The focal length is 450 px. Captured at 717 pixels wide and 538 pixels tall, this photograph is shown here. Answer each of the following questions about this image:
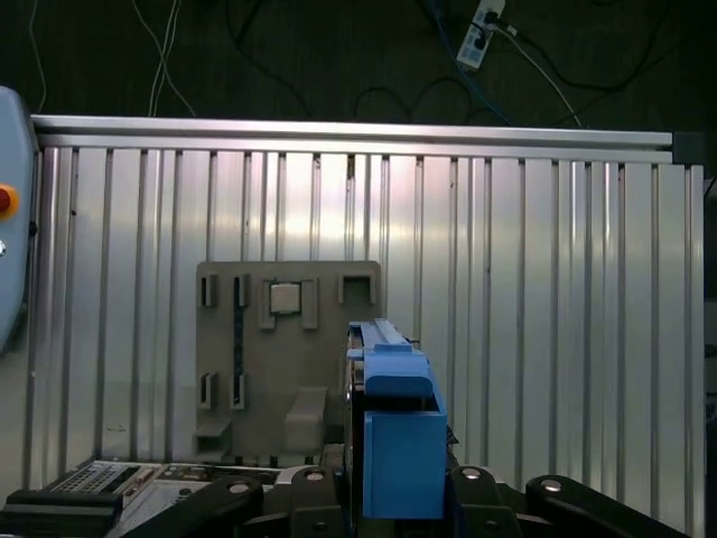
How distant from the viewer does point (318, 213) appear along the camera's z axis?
51.5 centimetres

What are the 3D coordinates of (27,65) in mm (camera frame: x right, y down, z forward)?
(-1019, -647, 1363)

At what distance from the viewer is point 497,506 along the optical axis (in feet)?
0.318

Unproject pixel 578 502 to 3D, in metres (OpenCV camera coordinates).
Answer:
(0.051, 0.052, 0.101)

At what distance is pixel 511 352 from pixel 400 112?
40.52 inches

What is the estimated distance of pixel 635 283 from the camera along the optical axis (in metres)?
0.517

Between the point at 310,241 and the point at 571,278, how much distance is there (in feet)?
1.007

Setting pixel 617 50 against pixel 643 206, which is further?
pixel 617 50

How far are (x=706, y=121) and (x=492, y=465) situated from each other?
147.6 cm

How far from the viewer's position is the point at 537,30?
138.1 cm

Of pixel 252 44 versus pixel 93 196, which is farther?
pixel 252 44

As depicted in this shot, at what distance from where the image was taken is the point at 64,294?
0.505 metres

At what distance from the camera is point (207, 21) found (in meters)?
1.359

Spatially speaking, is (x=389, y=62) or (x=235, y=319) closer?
(x=235, y=319)

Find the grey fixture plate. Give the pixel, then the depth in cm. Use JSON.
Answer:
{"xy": [286, 349], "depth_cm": 49.8}

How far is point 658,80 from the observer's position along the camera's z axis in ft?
4.568

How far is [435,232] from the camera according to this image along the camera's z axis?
51.6 cm

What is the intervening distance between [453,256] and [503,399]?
0.573 ft
